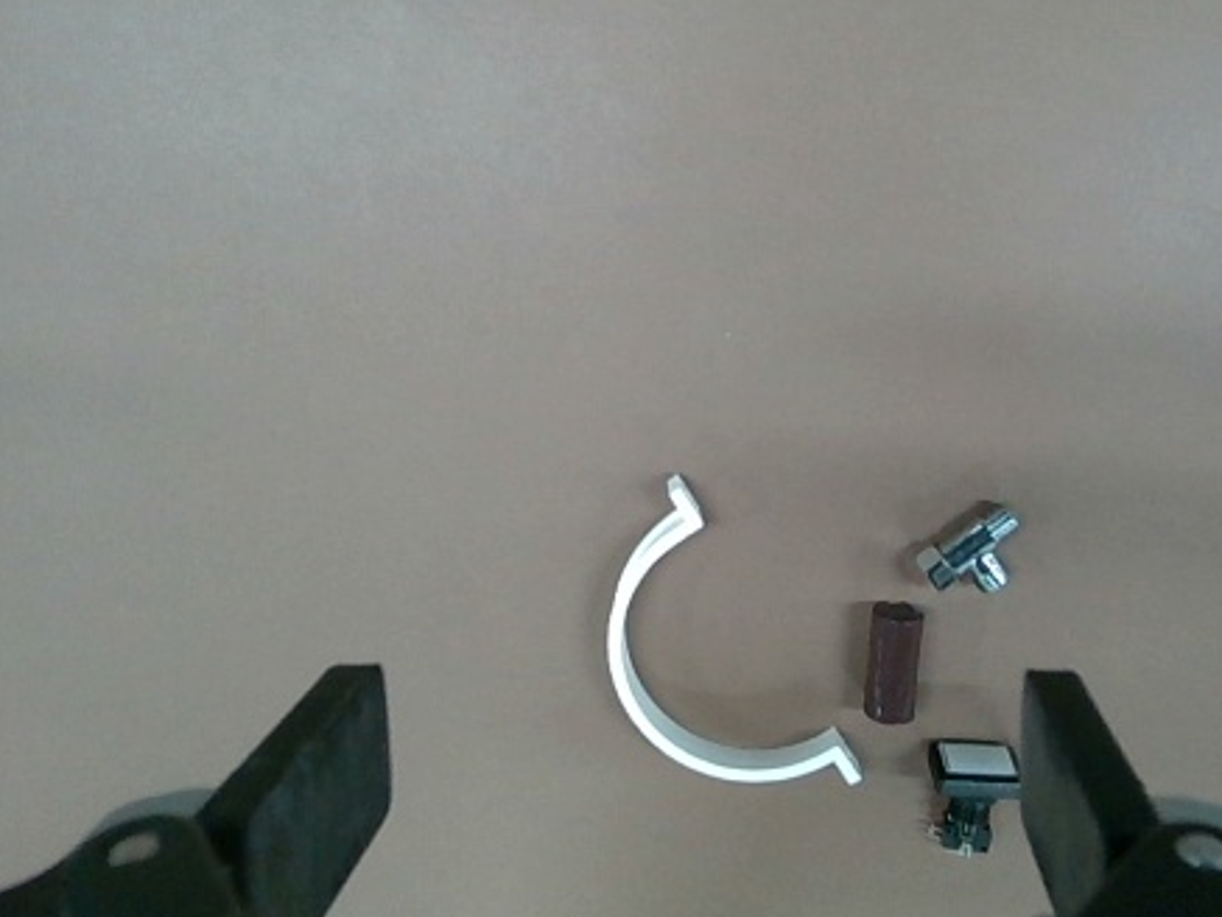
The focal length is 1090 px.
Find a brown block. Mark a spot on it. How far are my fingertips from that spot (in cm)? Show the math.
Where the fingertips would meet: at (704, 732), depth ~ 16.4 cm
Brown block: at (893, 661), depth ~ 59.6 cm
Forward = object depth - fingertip depth = 59.6 - 16.4 = 43.2 cm
Right of the fingertips ~ 7.7 cm
Down from the fingertips ~ 12.4 cm
Straight-line distance = sqrt(forward**2 + right**2 + down**2) = sqrt(43.2**2 + 7.7**2 + 12.4**2) = 45.6 cm
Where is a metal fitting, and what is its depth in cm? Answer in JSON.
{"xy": [971, 552], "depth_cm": 59.6}
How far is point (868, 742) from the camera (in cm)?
62.5
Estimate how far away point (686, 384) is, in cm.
59.5
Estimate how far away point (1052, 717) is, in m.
0.137
